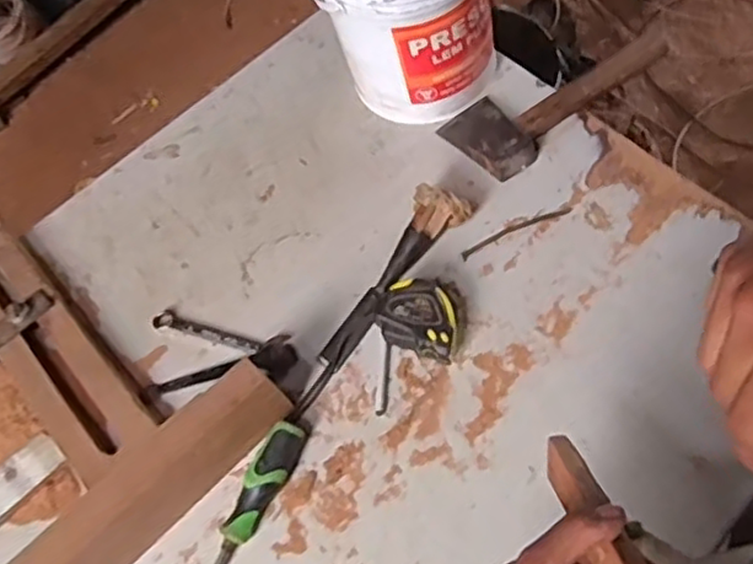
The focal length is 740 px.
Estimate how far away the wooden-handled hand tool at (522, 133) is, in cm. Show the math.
Opposite edges: (467, 158), (660, 26)
Real span across the view: about 27.5 cm
Apparent span = sqrt((660 - 467)^2 + (158 - 26)^2) = 234 px
Depth = focal length * real span / apparent span = 740 * 27.5 / 234 = 87.0 cm
